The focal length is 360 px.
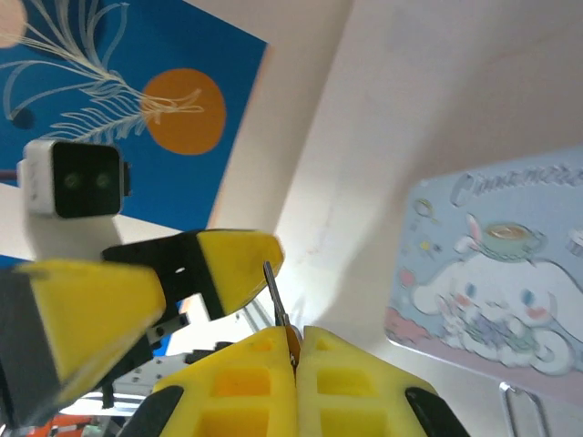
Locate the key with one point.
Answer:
(274, 293)

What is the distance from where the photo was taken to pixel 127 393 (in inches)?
16.07

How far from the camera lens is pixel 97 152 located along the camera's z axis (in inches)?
7.93

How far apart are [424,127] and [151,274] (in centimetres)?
37.8

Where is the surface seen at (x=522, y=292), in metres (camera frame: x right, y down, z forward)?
(0.126, 0.040, 0.192)

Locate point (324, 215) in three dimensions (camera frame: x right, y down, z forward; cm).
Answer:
(5.6, -0.5, 57.6)

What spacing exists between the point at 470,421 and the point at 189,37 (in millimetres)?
719

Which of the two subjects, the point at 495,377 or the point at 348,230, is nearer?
the point at 495,377

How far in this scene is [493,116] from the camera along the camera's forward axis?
0.332m

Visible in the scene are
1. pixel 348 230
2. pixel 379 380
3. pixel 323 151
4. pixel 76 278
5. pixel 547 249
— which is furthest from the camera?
pixel 323 151

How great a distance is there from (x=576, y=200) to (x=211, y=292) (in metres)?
0.210

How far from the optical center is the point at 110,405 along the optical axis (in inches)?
14.68

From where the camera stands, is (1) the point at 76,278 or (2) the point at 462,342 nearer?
(1) the point at 76,278

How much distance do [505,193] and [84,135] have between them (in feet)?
2.185

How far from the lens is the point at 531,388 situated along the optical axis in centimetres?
17.5

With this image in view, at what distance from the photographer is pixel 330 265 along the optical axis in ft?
1.699

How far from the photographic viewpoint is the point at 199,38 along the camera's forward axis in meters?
0.680

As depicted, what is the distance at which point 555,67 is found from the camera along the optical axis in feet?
0.955
